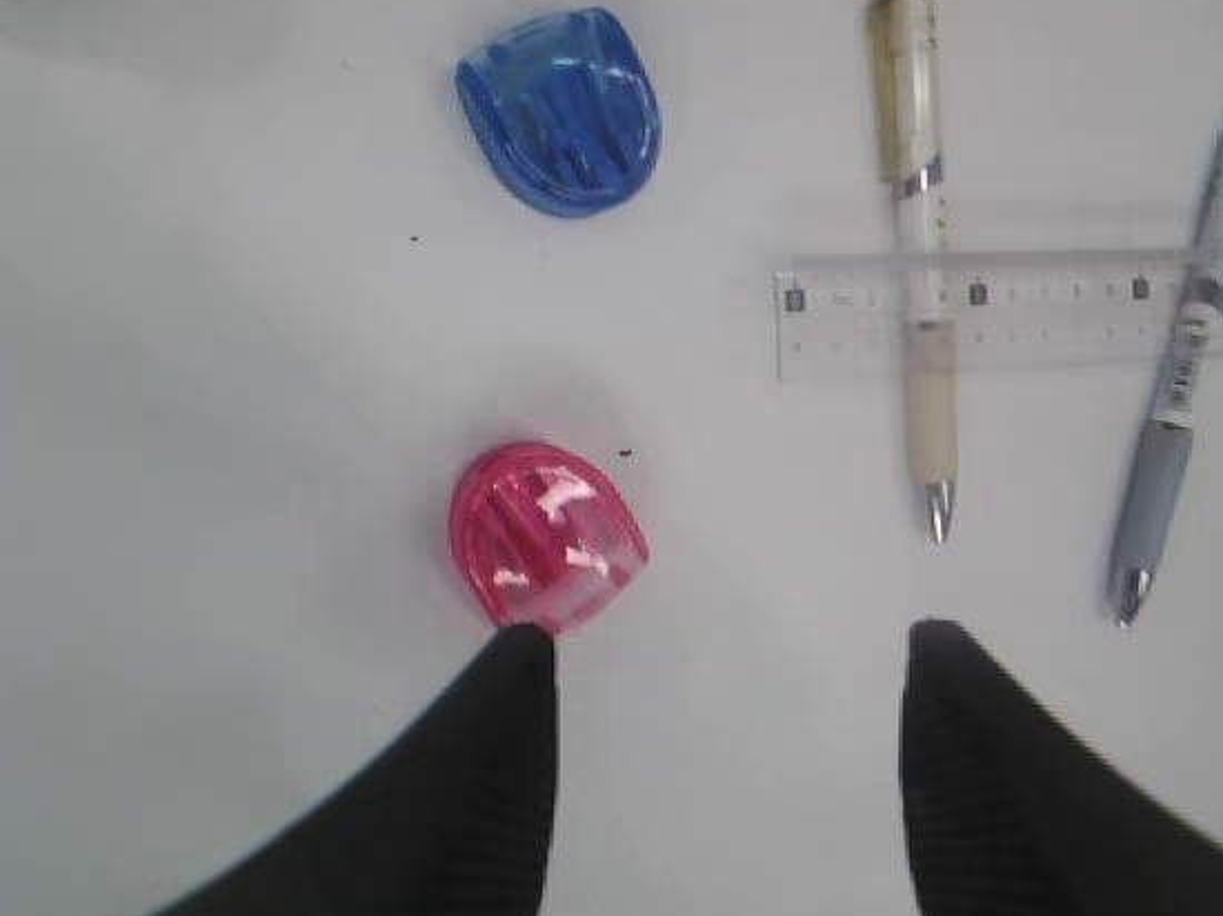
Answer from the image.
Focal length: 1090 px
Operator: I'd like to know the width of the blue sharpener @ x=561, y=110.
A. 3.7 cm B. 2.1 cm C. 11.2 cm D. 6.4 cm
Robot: A
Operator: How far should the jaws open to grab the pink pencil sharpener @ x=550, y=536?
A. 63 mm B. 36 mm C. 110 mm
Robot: B
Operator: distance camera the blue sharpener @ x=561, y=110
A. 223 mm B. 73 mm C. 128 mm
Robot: A
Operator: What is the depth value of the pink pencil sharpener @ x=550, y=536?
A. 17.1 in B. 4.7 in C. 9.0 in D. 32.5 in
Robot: C
